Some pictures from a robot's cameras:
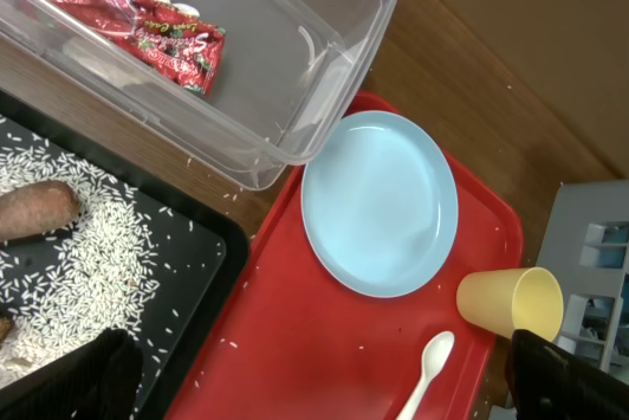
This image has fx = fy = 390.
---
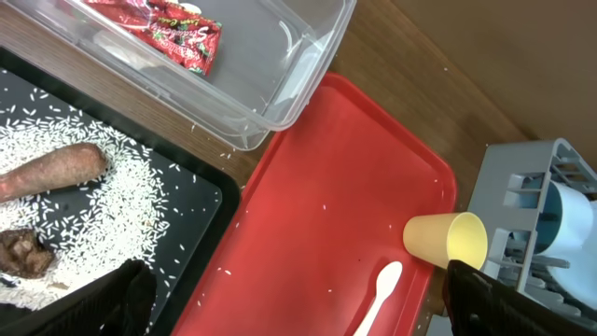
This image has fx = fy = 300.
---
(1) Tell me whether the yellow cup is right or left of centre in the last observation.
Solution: right
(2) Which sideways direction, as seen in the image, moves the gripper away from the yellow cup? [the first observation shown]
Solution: left
